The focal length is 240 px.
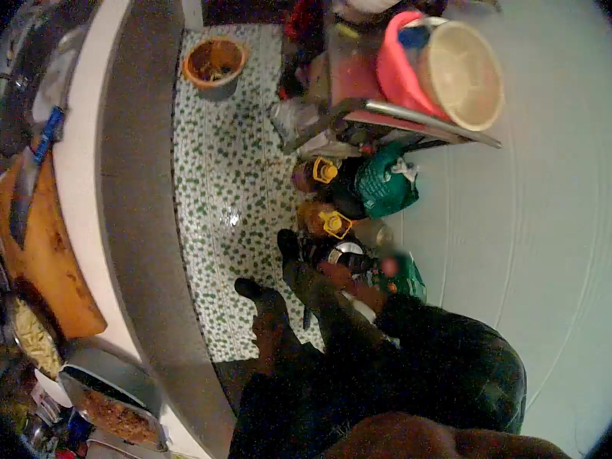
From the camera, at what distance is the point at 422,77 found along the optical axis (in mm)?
369

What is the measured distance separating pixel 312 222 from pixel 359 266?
31.5 centimetres

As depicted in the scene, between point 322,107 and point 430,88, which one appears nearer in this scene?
point 430,88

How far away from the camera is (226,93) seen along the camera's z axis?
0.97 meters

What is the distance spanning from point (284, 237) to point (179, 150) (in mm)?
677

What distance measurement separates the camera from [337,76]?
77.8cm

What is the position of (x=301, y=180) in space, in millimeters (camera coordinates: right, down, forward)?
(-20, -239, 1144)

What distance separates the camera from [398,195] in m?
0.94

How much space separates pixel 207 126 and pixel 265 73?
16.19 inches

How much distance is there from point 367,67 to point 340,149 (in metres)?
0.36

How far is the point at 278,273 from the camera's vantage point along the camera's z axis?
1.18 metres

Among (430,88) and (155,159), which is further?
(155,159)

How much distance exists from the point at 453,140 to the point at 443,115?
37.8 centimetres

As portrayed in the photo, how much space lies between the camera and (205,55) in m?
0.80

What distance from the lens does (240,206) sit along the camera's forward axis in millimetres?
1099

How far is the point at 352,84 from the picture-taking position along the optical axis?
76.2 cm

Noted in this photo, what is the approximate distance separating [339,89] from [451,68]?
0.48 m

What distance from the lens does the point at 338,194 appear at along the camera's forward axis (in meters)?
1.10

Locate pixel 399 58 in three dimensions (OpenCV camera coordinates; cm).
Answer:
(19.5, -35.8, 36.8)

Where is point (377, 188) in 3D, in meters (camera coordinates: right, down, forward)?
(0.312, -0.179, 0.984)
